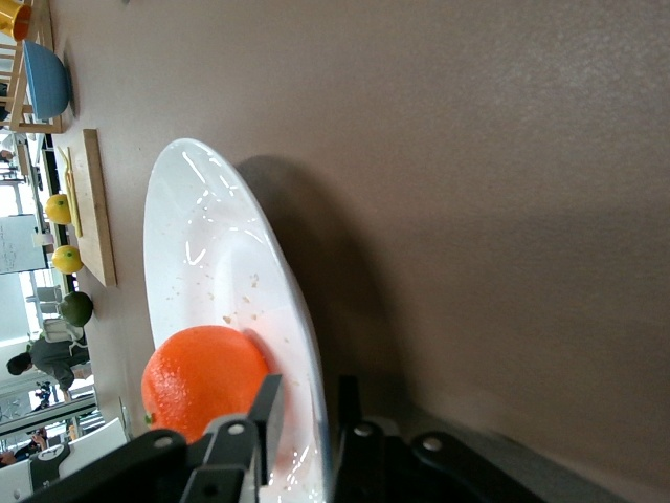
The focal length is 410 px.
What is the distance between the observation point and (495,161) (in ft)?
0.353

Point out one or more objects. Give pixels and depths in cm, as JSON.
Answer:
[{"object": "plate", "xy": [209, 253], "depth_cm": 24.8}, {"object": "orange", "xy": [205, 384], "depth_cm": 18.5}]

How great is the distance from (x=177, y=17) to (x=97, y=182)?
0.413m

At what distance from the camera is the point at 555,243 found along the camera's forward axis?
0.098 m

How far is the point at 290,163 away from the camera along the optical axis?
0.186m

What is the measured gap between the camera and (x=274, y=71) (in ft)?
0.611

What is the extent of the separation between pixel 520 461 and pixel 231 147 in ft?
0.671

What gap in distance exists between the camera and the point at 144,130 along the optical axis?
0.376 metres

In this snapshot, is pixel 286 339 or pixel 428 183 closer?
pixel 428 183

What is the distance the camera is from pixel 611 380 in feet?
0.303

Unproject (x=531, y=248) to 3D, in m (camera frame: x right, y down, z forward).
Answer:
(0.050, -0.001, 0.103)

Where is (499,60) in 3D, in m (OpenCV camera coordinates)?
(0.041, -0.049, 0.103)

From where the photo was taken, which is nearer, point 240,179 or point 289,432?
point 240,179

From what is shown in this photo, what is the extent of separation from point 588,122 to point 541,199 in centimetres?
2.0

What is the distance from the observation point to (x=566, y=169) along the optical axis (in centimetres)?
9.4

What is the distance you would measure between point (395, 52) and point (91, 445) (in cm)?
85.7

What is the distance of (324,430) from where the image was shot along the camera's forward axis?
0.112 meters
